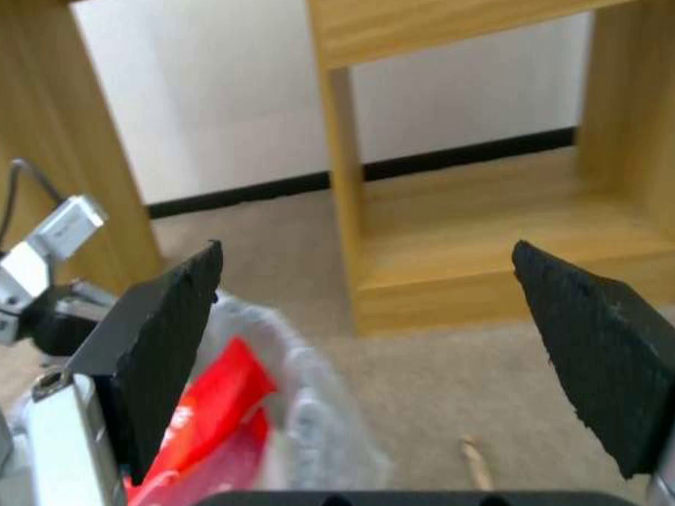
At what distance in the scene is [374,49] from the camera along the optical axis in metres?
0.527

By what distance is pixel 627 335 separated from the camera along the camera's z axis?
0.077 m

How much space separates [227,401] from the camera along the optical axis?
249mm

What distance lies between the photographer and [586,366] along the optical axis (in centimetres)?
8.8

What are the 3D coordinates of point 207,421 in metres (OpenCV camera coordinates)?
(-0.088, 0.085, 0.241)

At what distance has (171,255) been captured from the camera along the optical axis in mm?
1174

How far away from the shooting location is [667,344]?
0.239ft

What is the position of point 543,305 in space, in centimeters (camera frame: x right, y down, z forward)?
(6.2, 1.2, 10.5)

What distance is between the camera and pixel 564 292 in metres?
0.096

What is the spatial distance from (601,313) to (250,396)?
0.225m

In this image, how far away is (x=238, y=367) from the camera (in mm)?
262

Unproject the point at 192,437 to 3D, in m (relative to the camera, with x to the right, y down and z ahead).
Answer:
(-0.095, 0.091, 0.234)

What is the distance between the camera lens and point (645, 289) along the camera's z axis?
0.637m
